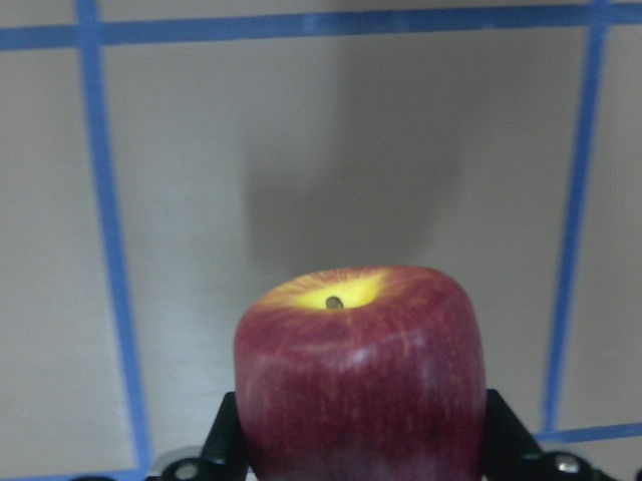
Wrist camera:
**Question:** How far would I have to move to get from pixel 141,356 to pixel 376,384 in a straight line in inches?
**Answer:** roughly 6.8 inches

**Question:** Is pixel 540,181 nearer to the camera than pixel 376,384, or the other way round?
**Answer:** Pixel 376,384 is closer.

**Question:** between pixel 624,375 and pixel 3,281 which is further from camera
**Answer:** I'd go with pixel 624,375.

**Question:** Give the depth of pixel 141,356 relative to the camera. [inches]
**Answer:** Estimated at 9.6 inches.

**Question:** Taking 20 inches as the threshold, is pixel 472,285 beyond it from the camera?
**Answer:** no

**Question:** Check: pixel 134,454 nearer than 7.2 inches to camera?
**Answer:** no

